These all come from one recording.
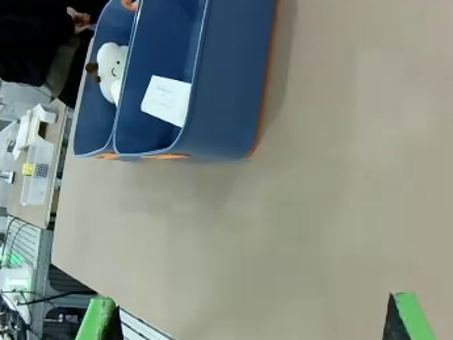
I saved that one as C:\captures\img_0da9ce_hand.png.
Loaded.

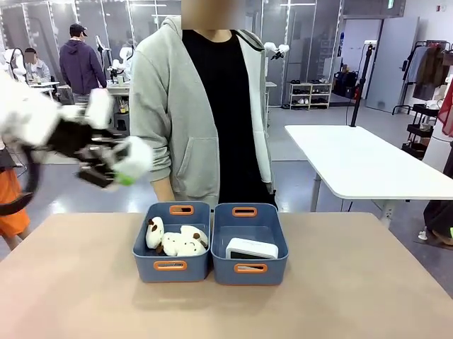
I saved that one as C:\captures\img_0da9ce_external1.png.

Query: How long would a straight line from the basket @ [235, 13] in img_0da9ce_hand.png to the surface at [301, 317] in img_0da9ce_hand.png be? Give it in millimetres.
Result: roughly 321 mm
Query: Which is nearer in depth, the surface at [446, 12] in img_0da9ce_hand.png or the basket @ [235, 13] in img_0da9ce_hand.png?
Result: the surface at [446, 12] in img_0da9ce_hand.png
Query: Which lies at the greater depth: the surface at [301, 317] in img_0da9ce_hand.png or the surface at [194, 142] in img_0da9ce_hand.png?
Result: the surface at [194, 142] in img_0da9ce_hand.png
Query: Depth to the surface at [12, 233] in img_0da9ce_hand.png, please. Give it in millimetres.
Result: roughly 2382 mm
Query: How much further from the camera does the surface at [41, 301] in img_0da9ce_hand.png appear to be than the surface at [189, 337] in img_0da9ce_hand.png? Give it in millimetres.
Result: roughly 1217 mm
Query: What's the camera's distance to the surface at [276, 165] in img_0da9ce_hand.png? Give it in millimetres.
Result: roughly 490 mm
